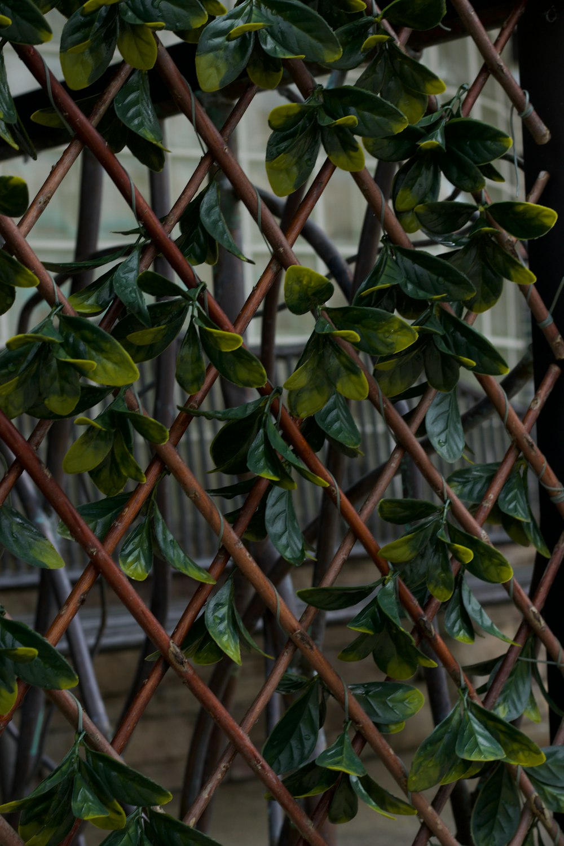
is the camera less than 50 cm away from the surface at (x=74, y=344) Nope.
